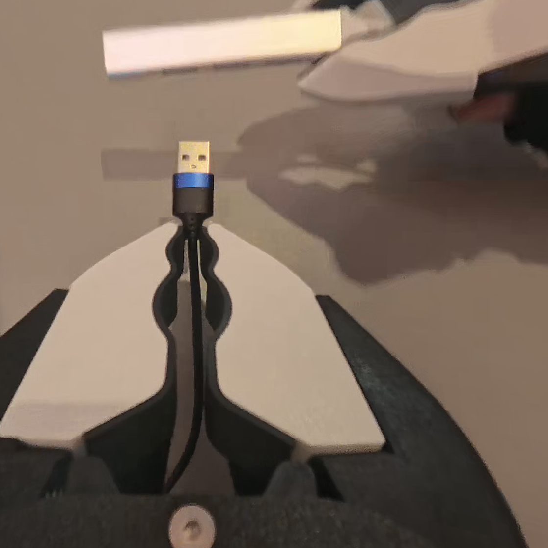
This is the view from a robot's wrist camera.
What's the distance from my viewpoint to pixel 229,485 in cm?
17
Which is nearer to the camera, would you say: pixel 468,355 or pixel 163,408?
pixel 163,408
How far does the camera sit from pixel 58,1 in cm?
19
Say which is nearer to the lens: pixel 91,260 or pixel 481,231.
pixel 91,260
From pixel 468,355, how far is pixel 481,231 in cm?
6
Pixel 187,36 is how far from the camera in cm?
13
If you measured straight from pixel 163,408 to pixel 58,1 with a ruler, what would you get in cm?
24
